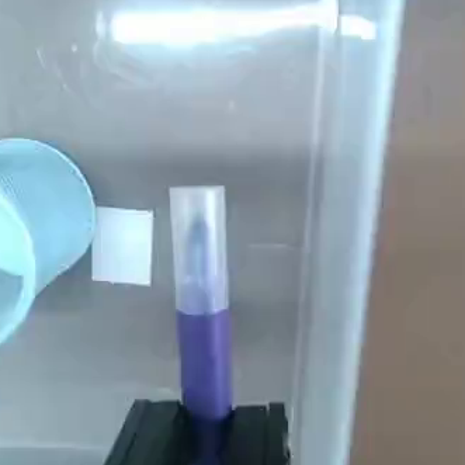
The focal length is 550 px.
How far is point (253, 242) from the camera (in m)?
0.319
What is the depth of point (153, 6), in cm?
28.3
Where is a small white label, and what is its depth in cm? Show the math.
Position in the image: (121, 246)
Edge pixels: (120, 283), (125, 210)
Apparent size = √((125 - 120)² + (283 - 210)²) = 73 px
True size ≈ 4.5 cm
Distance = focal length · true size / apparent size = 550 · 4.5 / 73 = 33.9 cm
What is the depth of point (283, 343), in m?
0.338
